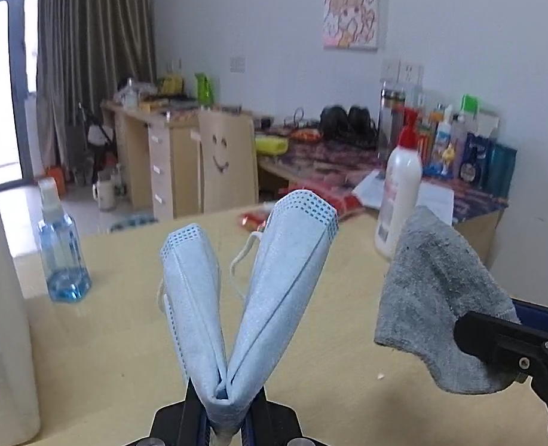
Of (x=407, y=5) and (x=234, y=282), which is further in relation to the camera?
(x=407, y=5)

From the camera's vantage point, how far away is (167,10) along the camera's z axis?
9.048 ft

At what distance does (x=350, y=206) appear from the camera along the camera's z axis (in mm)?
596

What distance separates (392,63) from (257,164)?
26.63 inches

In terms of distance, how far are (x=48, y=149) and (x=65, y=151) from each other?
256 mm

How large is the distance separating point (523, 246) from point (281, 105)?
127.9 cm

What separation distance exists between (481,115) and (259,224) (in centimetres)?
85.9

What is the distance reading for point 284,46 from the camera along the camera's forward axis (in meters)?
1.662

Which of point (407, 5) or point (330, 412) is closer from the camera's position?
point (330, 412)

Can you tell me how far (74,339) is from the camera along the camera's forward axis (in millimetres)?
288

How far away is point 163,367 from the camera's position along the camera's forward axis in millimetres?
272

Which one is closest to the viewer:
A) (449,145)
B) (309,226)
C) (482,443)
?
(309,226)

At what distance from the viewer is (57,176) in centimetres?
269.8

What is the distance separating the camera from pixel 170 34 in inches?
110.45

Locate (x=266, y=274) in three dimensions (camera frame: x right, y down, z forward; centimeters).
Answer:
(-0.2, 1.5, 10.8)

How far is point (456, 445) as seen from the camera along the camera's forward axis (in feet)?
0.713

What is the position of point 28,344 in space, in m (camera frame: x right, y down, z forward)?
(-0.214, 0.101, 0.259)

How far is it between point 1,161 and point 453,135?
366.5 cm

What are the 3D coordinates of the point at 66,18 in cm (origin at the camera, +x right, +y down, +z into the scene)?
(-176.2, -196.6, 259.8)

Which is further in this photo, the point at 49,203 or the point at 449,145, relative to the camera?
the point at 449,145

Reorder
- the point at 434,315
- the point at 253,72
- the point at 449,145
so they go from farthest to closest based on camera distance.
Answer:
the point at 253,72 → the point at 449,145 → the point at 434,315

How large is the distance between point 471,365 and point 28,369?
0.963ft

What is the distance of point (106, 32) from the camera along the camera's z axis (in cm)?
288.6
